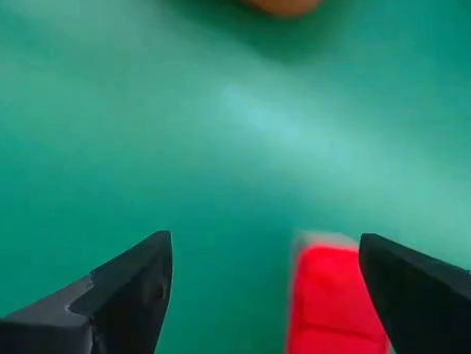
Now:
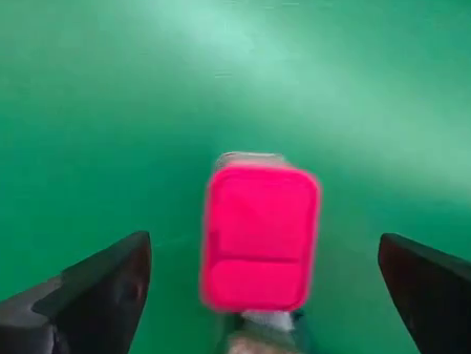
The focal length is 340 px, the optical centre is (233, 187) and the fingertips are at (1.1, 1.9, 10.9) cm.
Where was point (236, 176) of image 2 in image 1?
[321, 254]
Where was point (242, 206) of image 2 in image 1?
[326, 281]
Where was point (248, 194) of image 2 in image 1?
[331, 271]
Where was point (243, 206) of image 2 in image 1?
[327, 281]
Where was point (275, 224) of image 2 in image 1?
[356, 300]
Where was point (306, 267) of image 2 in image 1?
[385, 346]
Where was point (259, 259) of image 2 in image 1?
[340, 333]
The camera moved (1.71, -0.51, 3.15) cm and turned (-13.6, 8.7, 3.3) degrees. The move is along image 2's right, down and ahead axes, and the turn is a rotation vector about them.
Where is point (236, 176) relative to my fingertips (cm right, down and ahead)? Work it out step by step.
In image 1: (321, 254)
Lens distortion: small
With the camera's turn undone = (321, 254) rotated by (13.6, -8.7, -3.3) degrees = (268, 168)
Shift in x = 268 - 236 = 32 px
Pixels from centre = 268 - 233 = 35 px
Depth = (focal length · move right - pixels from centre · move ahead) / shift = (340 · 1.71 - 35 · 3.15) / 32 = (581.4 - 110.25) / 32 = 471.15 / 32 = 14.7 cm
Right of the camera = (x - centre x) · depth / focal length = (236 - 233) · 14.7 / 340 = 0.1 cm
Down from the camera = (y - centre y) · depth / focal length = (176 - 187) · 14.7 / 340 = -0.5 cm
Offset = (right, down, depth) - fingertips = (0.1, -0.5, 14.7) - (1.1, 1.9, 10.9) = (-1.0, -2.4, 3.8) cm
Is that point where the fingertips would close? no
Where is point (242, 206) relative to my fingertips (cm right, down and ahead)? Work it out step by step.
In image 1: (326, 281)
Lens distortion: small
With the camera's turn undone = (326, 281) rotated by (13.6, -8.7, -3.3) degrees = (273, 193)
Shift in x = 273 - 242 = 31 px
Pixels from centre = 273 - 233 = 40 px
Depth = (focal length · move right - pixels from centre · move ahead) / shift = (340 · 1.71 - 40 · 3.15) / 31 = (581.4 - 126) / 31 = 455.4 / 31 = 14.7 cm
Right of the camera = (x - centre x) · depth / focal length = (242 - 233) · 14.7 / 340 = 0.4 cm
Down from the camera = (y - centre y) · depth / focal length = (206 - 187) · 14.7 / 340 = 0.8 cm
Offset = (right, down, depth) - fingertips = (0.4, 0.8, 14.7) - (1.1, 1.9, 10.9) = (-0.7, -1.1, 3.8) cm
Is that point where the fingertips would close? no
